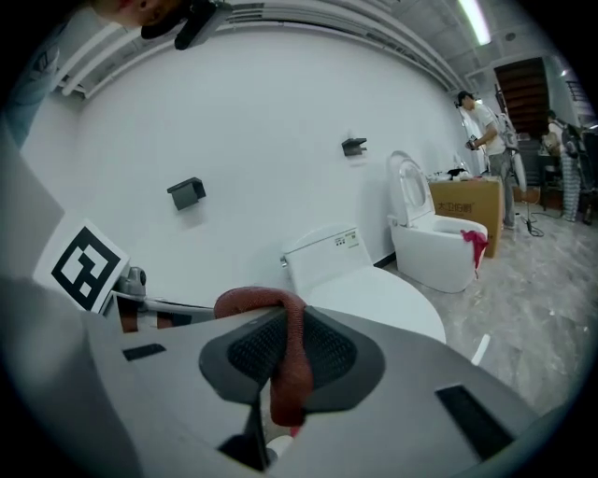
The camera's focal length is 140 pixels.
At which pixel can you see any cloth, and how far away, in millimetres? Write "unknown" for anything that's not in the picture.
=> [286, 359], 90 millimeters
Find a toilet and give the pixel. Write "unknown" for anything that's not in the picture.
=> [366, 279]
